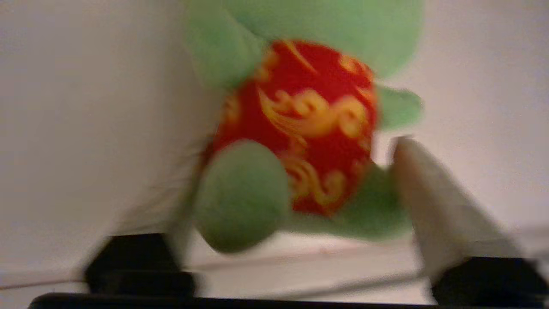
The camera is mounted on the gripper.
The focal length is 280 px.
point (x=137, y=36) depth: 17.4 centimeters
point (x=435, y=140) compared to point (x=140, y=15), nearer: Point (x=140, y=15)
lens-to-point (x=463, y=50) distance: 27.2 centimeters
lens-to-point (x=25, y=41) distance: 15.5 centimeters
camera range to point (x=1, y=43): 15.1 centimeters
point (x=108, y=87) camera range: 16.6 centimeters
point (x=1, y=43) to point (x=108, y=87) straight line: 5.6 centimeters
